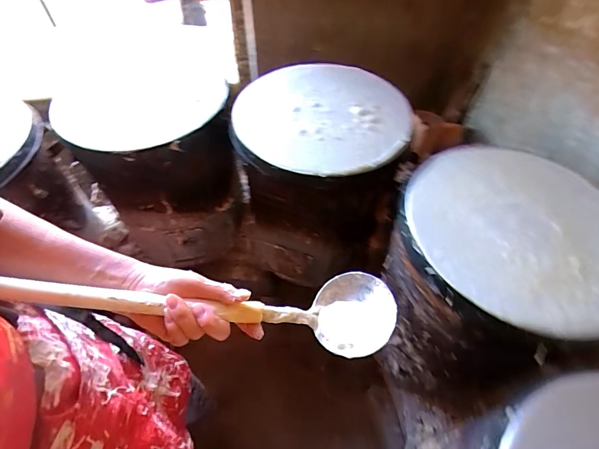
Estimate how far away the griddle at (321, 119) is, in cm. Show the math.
Edges: (231, 109), (412, 130)
Real size ~ 38.4 cm
Apparent size = sqrt((412 - 231)**2 + (130 - 109)**2) = 182 px
Focal length ~ 360 px
Depth = focal length * real size / apparent size = 360 * 38.4 / 182 = 76.0 cm
